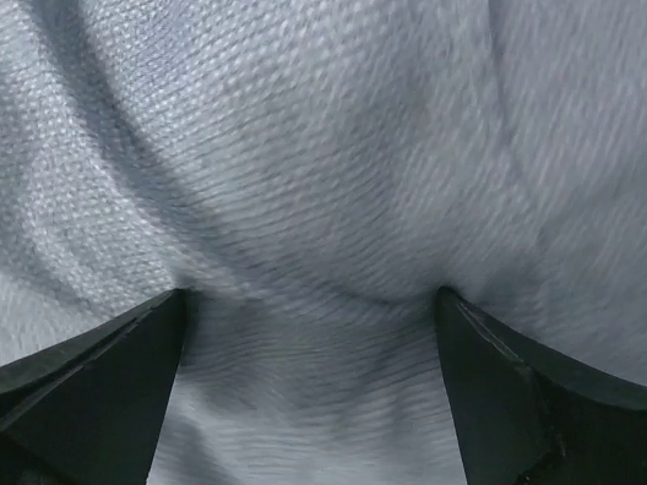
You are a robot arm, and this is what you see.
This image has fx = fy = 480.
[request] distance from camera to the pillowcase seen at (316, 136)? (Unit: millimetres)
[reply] 121 millimetres
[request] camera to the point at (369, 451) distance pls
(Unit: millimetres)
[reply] 159 millimetres
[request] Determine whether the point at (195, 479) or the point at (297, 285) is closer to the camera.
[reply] The point at (297, 285)
